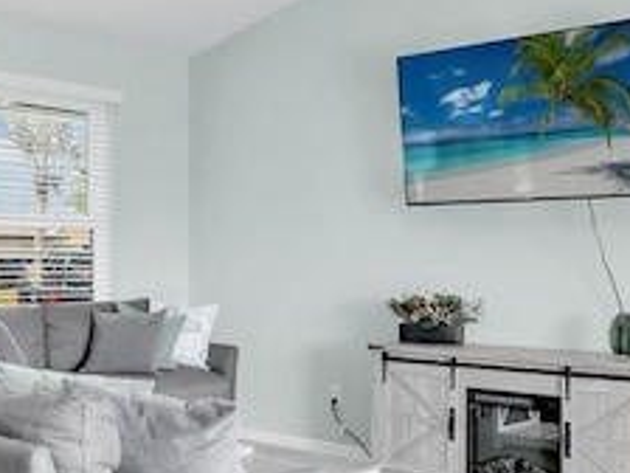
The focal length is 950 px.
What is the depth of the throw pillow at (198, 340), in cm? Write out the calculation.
Endpoints: (203, 304), (190, 367)
Physical span ≈ 35.9 cm
Span in pixels = √((203 − 190)² + (367 − 304)²) = 64 px
Depth = focal length × physical span / span in pixels = 950 × 35.9 / 64 = 532.9 cm
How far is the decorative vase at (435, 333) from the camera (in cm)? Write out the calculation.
Endpoints: (397, 332), (464, 334)
Physical span ≈ 32.6 cm
Span in pixels = √((464 − 397)² + (334 − 332)²) = 67 px
Depth = focal length × physical span / span in pixels = 950 × 32.6 / 67 = 462.2 cm
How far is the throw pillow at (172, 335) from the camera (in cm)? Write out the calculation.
Endpoints: (175, 306), (163, 370)
Physical span ≈ 35.4 cm
Span in pixels = √((175 − 163)² + (370 − 306)²) = 65 px
Depth = focal length × physical span / span in pixels = 950 × 35.4 / 65 = 517.4 cm
